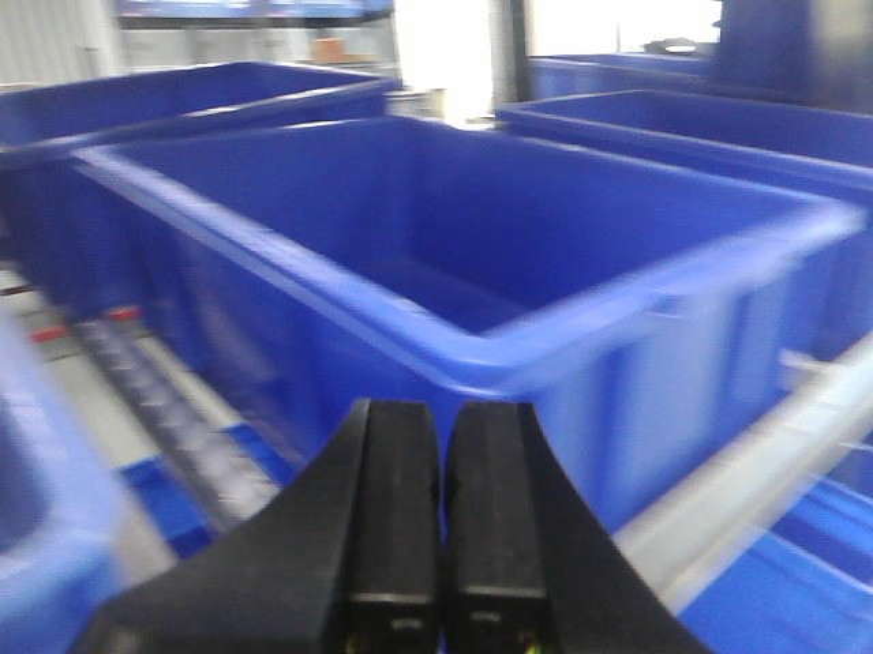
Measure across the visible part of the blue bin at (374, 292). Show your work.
True size: about 50.0 cm
Opposite edges: (137, 244), (777, 375)
Apparent size = sqrt((777 - 137)^2 + (375 - 244)^2) = 653 px
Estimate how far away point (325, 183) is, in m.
0.690
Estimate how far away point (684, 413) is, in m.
0.392
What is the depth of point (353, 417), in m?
0.110
